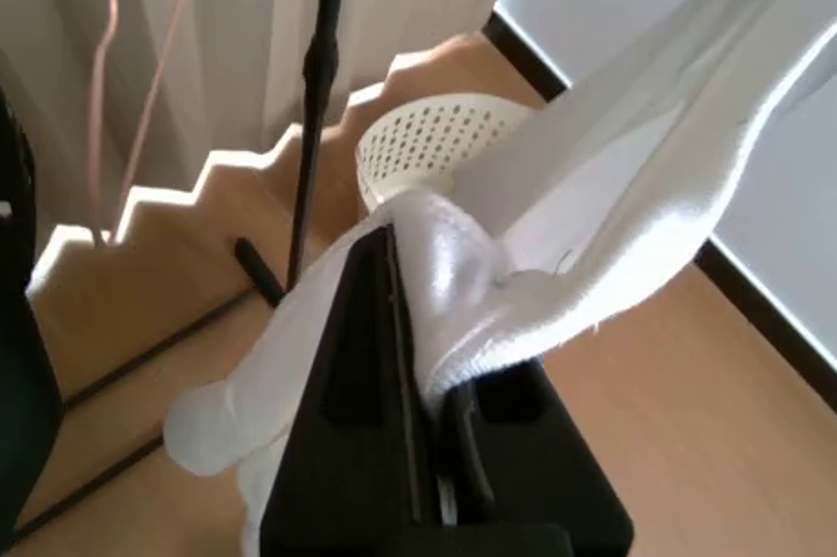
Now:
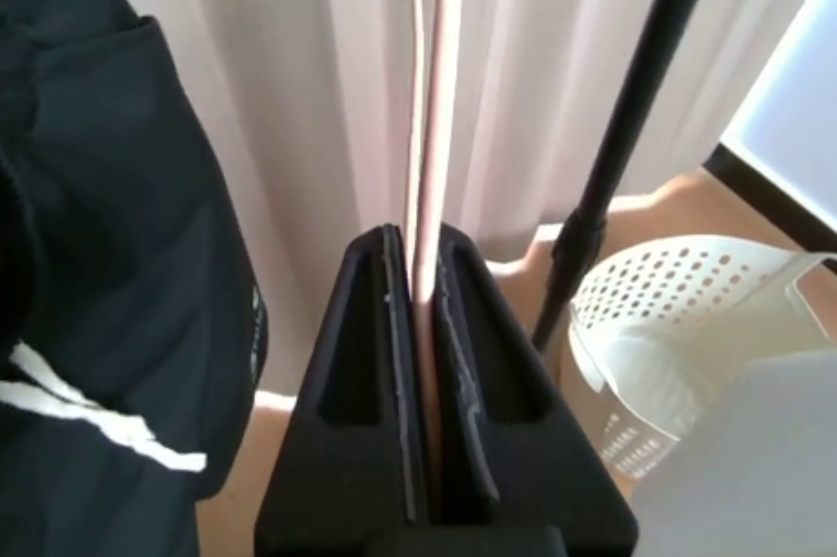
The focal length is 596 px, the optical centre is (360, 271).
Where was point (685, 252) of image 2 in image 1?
[457, 108]
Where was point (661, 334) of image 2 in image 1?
[443, 183]
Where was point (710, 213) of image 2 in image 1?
[480, 73]
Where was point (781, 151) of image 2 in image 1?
[540, 23]
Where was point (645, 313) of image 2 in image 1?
[429, 165]
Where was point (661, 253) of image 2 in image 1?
[438, 109]
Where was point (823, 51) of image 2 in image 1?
out of view
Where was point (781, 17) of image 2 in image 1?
out of view
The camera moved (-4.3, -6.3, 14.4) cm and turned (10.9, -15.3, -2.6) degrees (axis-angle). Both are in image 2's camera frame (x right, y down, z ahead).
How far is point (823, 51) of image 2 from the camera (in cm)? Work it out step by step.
Match in image 1: out of view, so can't triangulate
Estimated depth ~ 111.7 cm
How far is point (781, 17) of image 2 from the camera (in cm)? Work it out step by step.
Match in image 1: out of view, so can't triangulate
Estimated depth ~ 111.8 cm
